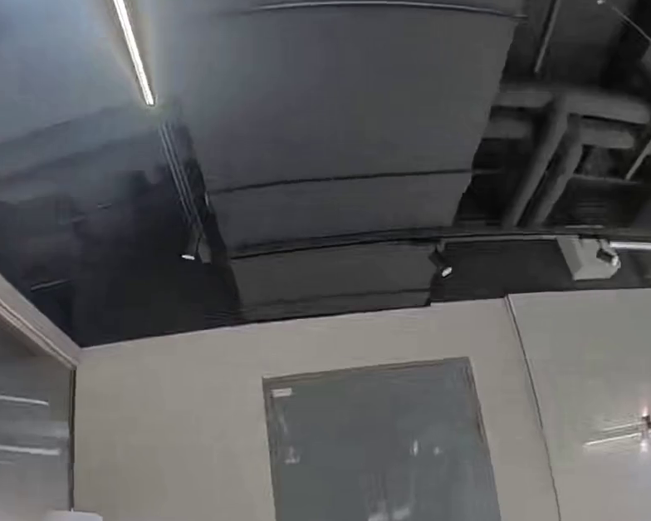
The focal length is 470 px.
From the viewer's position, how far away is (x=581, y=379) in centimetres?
314.7

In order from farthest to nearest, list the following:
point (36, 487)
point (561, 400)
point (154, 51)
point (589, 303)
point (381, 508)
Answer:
point (589, 303) > point (561, 400) > point (381, 508) > point (36, 487) > point (154, 51)

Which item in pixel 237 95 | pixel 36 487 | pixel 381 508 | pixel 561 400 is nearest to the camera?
pixel 237 95

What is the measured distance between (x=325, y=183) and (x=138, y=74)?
1076 millimetres

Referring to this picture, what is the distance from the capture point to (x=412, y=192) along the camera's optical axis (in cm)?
247.8

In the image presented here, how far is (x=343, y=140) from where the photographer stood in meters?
2.122

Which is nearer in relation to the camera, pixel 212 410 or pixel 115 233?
pixel 212 410

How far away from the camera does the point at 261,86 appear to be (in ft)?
5.979

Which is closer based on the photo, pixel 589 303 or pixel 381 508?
pixel 381 508

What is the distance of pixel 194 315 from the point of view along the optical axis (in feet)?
11.102

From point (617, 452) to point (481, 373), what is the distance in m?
1.202

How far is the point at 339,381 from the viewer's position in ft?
10.188

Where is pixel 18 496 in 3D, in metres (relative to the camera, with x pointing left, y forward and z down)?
(1.699, 1.977, 1.182)

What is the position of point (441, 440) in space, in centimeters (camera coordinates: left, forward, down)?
(-78.3, 288.5, 114.2)

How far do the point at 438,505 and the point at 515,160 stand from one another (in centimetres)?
260.9

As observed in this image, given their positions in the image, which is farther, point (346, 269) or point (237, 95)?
point (346, 269)

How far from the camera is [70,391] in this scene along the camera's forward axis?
117.18 inches

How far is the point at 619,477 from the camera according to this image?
8.936 feet

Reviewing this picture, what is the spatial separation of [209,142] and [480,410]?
237.9 centimetres

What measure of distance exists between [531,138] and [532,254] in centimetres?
103.6

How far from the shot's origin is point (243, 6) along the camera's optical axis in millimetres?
1515

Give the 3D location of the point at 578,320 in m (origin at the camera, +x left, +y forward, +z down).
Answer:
(-2.003, 3.432, 0.351)

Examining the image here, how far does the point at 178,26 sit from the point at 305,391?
91.76 inches
